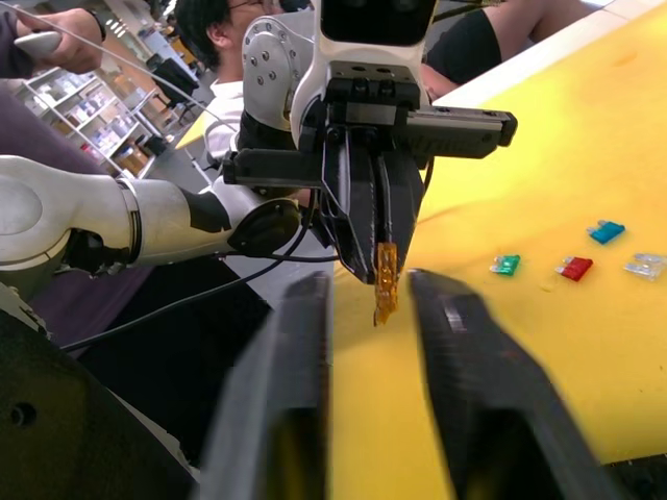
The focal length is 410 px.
is the surface at 606,308 nearer to camera compared to the orange fuse at pixel 387,281
=> no
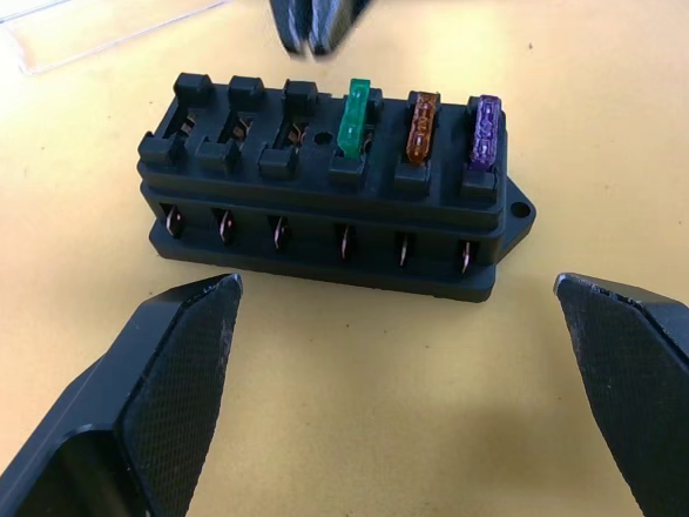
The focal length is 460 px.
is the surface at 561,207 nearer to camera compared to the black fuse box at pixel 332,194
=> no
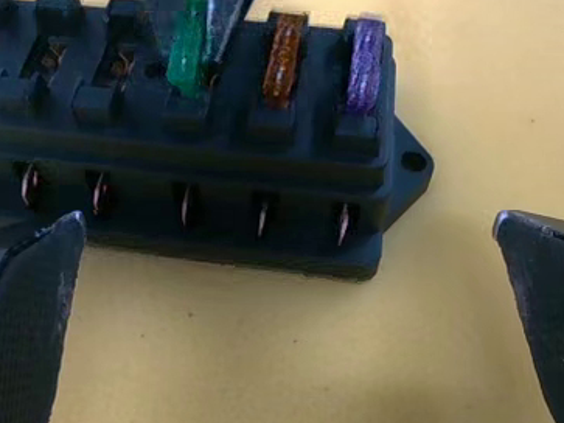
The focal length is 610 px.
is the surface at 381,311 nearer to camera compared to the surface at 557,341
=> no
